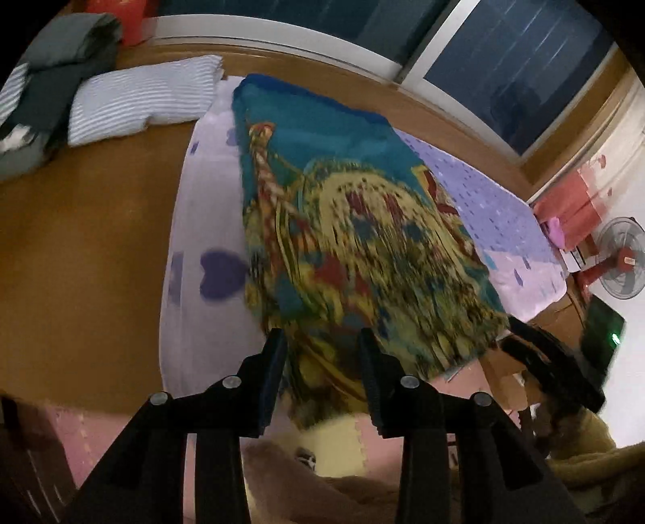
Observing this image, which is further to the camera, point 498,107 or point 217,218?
point 498,107

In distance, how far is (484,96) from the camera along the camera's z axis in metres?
0.45

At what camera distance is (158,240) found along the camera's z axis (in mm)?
171

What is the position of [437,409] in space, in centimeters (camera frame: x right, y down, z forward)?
(3.7, 4.3, 6.3)

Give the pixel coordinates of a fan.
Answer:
[621, 258]

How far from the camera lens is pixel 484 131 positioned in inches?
21.95

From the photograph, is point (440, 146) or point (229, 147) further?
point (440, 146)

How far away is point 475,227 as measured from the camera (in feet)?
1.12

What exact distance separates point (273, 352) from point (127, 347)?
121 mm

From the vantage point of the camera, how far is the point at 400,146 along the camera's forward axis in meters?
0.32

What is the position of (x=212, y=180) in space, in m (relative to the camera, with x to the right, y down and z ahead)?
(-0.104, -0.089, 0.211)

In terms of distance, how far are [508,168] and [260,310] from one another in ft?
2.81

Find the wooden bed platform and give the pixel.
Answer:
[80,226]

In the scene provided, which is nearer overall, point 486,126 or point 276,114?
point 276,114

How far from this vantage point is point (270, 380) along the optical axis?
0.09 m

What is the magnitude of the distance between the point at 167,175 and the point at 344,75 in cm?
32.5

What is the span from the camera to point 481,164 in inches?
21.47

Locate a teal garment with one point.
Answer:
[354, 226]

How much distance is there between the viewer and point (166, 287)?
15.8cm

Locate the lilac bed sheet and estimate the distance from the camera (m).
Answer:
(205, 202), 0.200 m

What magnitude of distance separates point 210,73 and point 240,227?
0.25 metres
